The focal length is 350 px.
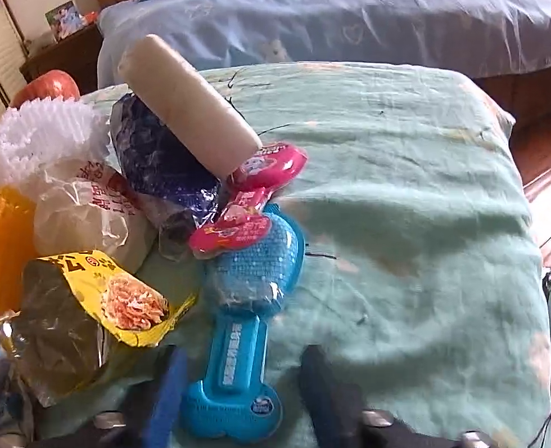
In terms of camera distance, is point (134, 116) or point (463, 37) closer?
point (134, 116)

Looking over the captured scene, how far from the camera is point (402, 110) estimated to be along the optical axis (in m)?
0.231

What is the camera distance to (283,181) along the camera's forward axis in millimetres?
176

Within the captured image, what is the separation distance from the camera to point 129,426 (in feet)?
0.226

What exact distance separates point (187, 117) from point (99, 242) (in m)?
0.070

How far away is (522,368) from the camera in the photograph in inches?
3.78

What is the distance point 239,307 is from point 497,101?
98.5 cm

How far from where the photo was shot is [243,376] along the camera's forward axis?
11.0cm

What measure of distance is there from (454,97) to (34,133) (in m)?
0.290

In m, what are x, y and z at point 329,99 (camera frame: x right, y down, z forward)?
(0.043, -0.097, 0.256)

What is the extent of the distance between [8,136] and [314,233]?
17.2cm

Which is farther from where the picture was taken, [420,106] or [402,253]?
[420,106]

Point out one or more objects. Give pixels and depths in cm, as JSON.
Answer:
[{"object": "white roll", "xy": [187, 121], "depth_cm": 15.4}, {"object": "yellow snack wrapper", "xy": [120, 296], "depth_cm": 10.9}, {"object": "blue dumbbell-shaped packet", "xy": [232, 386], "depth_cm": 10.7}]

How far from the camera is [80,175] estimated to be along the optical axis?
0.471 feet

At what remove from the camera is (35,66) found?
5.200ft

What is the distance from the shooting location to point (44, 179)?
13.3 centimetres

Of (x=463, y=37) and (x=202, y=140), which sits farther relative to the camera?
(x=463, y=37)

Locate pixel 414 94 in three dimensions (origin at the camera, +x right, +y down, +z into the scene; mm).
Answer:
(111, -104, 247)
